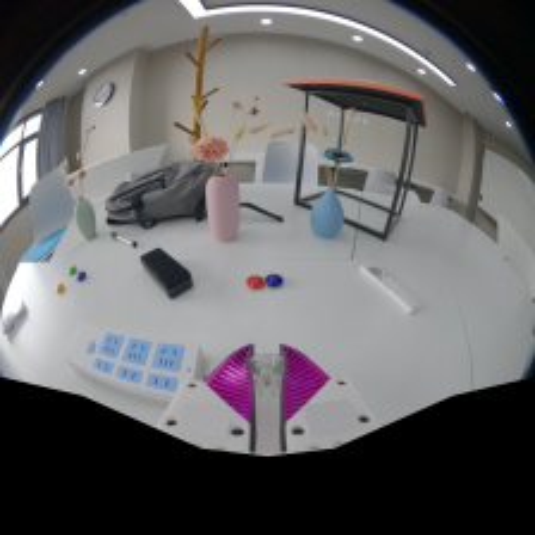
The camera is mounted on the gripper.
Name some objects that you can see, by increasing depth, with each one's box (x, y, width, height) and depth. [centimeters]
white power strip: [64, 322, 139, 79], 19.1 cm
white remote control: [361, 265, 57, 48], 34.1 cm
black rectangular case: [141, 248, 52, 51], 34.3 cm
red ball: [246, 275, 19, 14], 36.1 cm
blue ball: [265, 275, 19, 12], 36.4 cm
pink vase: [205, 174, 34, 67], 41.8 cm
blue vase: [310, 186, 34, 53], 49.0 cm
gray backpack: [105, 160, 108, 69], 53.7 cm
wooden coat rack: [174, 26, 48, 120], 79.4 cm

